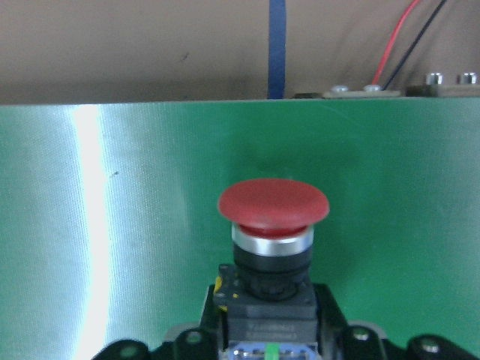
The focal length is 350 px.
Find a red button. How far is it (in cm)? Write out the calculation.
Location: (271, 208)
Opposite edges: (219, 208), (328, 208)
Apparent size = 328 - 219 = 109 px
Real size ≈ 4.2 cm
Depth = focal length × real size / apparent size = 350 × 4.2 / 109 = 13.5 cm
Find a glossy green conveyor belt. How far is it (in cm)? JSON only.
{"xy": [115, 235], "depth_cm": 16.8}
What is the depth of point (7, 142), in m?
0.158
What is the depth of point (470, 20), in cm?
20.5
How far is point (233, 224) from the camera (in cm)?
13.9
